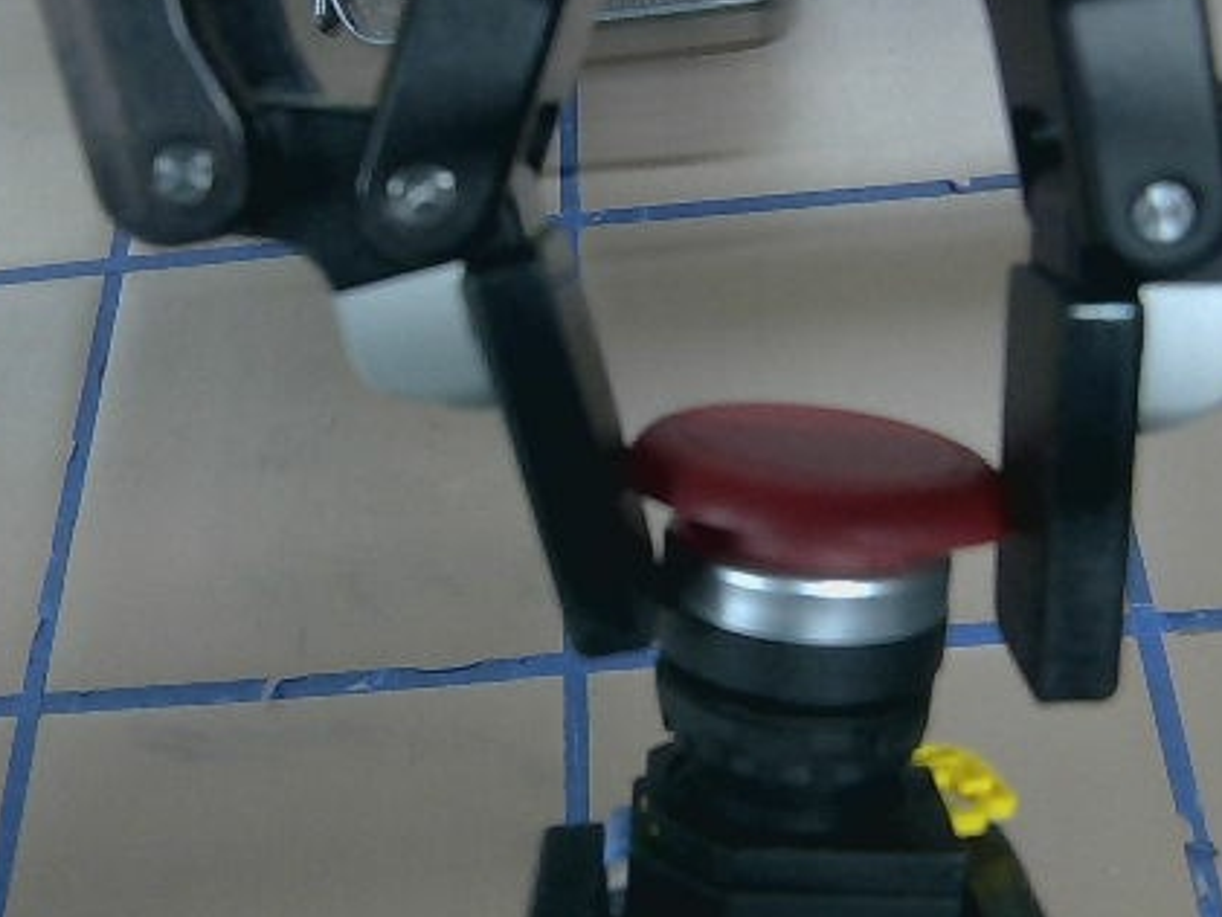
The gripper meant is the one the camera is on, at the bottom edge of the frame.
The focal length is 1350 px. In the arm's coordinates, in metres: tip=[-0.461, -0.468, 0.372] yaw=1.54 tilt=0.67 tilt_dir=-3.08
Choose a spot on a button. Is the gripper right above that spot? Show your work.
Button: at (817, 483)
Spot straight below the gripper: (768, 905)
Gap right in the picture ≈ 0.007 m
Gap up in the picture ≈ 0.028 m
Picture right, in the arm's axes = (cos(yaw), sin(yaw)) = (cos(1.54), sin(1.54)) = (0.031, 1.000)
Picture up, in the arm's axes = (-sin(yaw), cos(yaw)) = (-1.000, 0.031)
Move = gap right × picture right + gap up × picture up = 0.007 × (0.031, 1.000) + 0.028 × (-1.000, 0.031) = (-0.028, 0.008) m
Goal = tip + move = (-0.461, -0.468) + (-0.028, 0.008) = (-0.489, -0.460) m
Length of the move = √((-0.028)² + 0.008²) = 0.029 m
Lined up (within 0.02 m)? 0.029 ≥ 0.02, so no
